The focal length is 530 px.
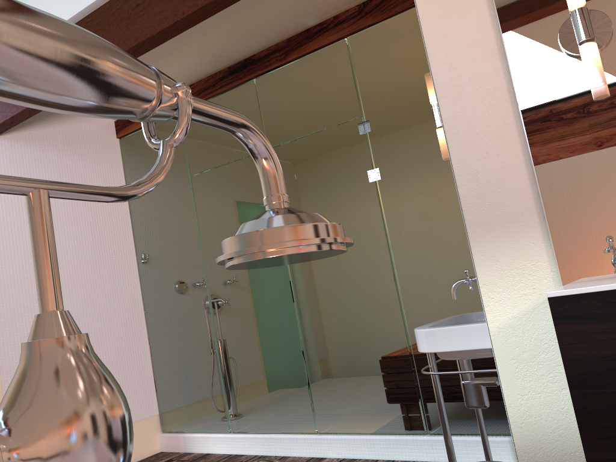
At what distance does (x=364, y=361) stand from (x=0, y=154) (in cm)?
257

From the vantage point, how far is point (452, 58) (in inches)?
66.1

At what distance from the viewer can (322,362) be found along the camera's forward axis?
3.15 m

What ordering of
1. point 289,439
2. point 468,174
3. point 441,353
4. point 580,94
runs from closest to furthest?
1. point 580,94
2. point 468,174
3. point 441,353
4. point 289,439

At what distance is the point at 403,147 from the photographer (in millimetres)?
2869

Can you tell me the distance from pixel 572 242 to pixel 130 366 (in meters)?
3.17

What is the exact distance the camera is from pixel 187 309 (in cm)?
373

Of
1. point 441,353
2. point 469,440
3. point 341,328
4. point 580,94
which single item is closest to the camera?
point 580,94

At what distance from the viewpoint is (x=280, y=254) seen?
0.81 ft

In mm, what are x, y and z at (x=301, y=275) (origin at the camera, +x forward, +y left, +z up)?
(3216, 42, -138)

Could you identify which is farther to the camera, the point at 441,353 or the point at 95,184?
the point at 95,184

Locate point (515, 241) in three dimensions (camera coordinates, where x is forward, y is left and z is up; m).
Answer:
(1.56, -0.61, 0.03)

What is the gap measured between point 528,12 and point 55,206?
310cm

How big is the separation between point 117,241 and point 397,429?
238cm

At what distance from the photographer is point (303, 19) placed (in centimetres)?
314

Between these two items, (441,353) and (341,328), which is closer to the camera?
(441,353)

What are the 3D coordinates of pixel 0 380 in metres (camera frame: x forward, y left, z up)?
(3.06, 1.76, -0.73)

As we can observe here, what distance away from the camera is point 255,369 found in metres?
3.42

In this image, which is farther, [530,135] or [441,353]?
[441,353]

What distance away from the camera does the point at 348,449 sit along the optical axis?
3053 millimetres

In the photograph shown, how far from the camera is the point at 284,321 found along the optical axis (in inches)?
129

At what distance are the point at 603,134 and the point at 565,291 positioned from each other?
0.55 meters

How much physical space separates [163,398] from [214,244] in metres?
1.23
